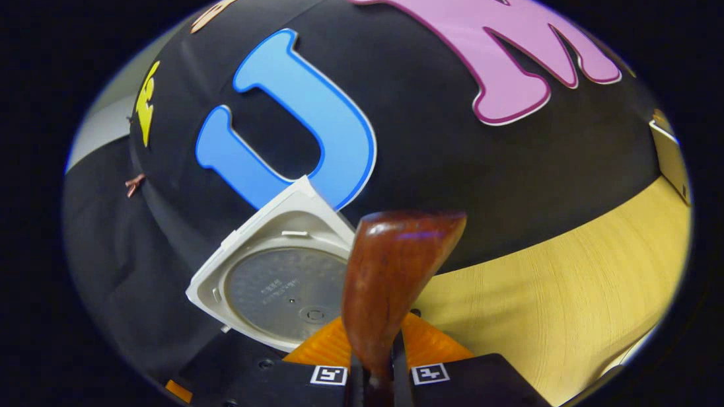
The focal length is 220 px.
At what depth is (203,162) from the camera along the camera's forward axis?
1.025 feet

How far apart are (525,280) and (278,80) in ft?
1.880

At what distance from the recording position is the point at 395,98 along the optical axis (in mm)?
213

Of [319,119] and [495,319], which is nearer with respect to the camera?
[319,119]

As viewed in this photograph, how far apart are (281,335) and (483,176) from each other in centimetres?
38.1

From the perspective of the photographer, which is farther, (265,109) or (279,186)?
(279,186)

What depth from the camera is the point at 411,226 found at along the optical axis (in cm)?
6.1

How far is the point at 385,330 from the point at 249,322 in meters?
0.247

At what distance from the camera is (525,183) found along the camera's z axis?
25.0cm

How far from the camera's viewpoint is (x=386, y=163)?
0.882 ft

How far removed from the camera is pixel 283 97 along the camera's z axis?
0.739ft

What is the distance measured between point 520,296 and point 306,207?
42.1cm

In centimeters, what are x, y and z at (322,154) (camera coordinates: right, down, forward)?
(-5.2, -7.4, 27.1)

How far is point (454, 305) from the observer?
1.275ft

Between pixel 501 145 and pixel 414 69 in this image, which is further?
pixel 501 145

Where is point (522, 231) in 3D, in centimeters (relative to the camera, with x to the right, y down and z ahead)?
(30.8, 5.5, 31.6)

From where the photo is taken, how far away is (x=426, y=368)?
0.186 ft

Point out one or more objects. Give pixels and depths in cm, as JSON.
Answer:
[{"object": "wooden spoon", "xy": [396, 273], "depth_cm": 6.2}]
